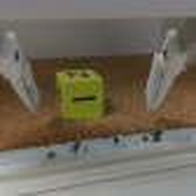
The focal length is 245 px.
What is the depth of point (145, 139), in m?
0.194
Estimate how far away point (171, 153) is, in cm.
18.5
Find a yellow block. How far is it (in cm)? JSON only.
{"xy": [80, 94], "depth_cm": 19.8}
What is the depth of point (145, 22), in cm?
50.5
